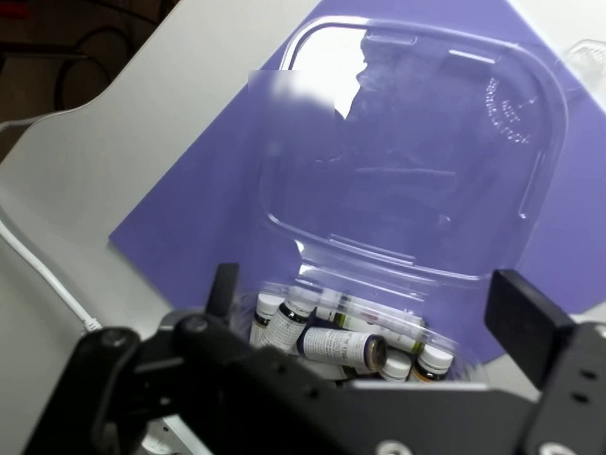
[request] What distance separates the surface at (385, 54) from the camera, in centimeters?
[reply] About 29.5 centimeters from the camera.
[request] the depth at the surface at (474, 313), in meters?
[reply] 0.334 meters.
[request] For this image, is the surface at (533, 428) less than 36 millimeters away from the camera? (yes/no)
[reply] No
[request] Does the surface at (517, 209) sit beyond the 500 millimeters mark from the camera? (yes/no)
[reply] No
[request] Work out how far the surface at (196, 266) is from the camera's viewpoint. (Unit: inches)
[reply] I'd say 15.0 inches.
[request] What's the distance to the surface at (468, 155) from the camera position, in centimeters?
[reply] Its depth is about 30.2 centimeters.
